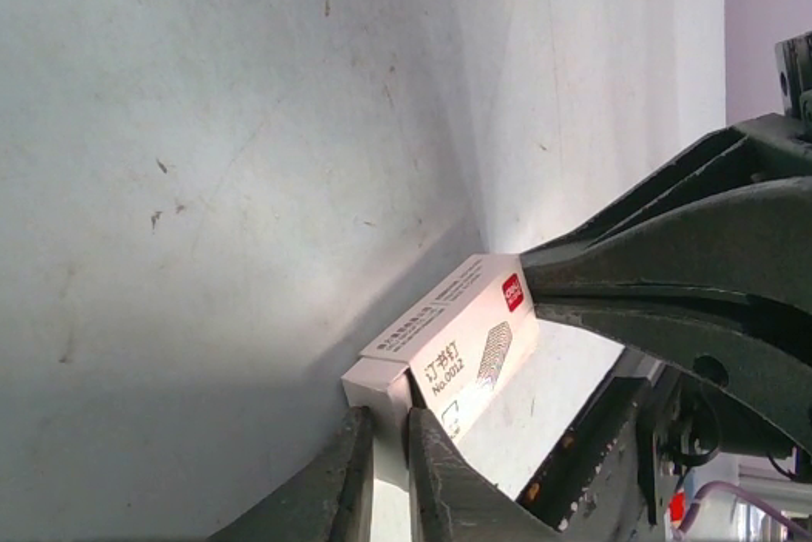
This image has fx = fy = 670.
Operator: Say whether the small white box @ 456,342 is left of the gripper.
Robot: No.
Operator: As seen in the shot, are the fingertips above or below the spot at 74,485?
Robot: Above.
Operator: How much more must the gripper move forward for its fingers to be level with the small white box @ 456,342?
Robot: 0.8in.
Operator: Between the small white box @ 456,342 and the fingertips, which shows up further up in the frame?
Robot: The small white box @ 456,342.
